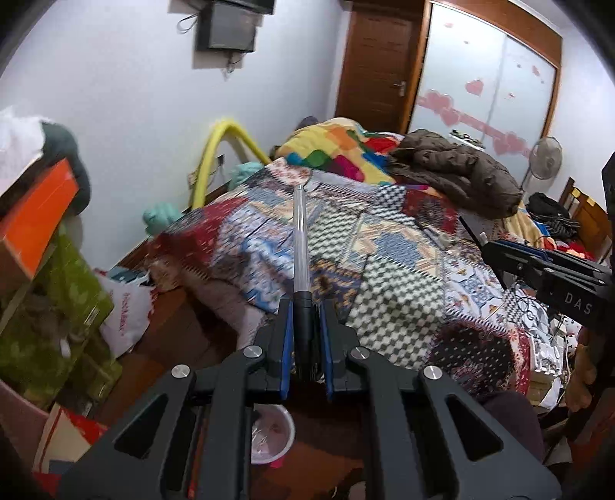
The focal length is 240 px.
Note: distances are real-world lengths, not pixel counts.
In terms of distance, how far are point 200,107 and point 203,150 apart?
26.1cm

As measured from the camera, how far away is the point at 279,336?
89 mm

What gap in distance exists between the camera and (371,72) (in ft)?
7.305

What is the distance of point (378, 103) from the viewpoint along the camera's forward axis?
2.441m

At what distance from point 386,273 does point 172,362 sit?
77.2 cm

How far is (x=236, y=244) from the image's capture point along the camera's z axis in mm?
445

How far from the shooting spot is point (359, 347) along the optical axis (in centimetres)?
8.1

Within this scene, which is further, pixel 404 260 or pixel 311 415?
pixel 311 415

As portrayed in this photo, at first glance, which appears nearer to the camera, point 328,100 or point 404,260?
point 404,260

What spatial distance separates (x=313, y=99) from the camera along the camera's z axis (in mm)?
2208

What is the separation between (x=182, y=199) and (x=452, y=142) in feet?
6.860

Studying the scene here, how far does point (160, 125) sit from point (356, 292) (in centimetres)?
108.4

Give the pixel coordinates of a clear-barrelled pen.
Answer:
(300, 246)

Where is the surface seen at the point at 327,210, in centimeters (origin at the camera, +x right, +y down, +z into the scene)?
(5.3, -10.0, 63.3)

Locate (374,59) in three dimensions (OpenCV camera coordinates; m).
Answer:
(0.809, -2.279, 2.093)

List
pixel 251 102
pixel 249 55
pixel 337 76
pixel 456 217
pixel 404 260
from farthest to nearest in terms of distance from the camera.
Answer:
1. pixel 337 76
2. pixel 251 102
3. pixel 249 55
4. pixel 456 217
5. pixel 404 260

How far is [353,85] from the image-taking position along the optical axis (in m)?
2.423

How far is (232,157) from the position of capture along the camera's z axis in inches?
57.20
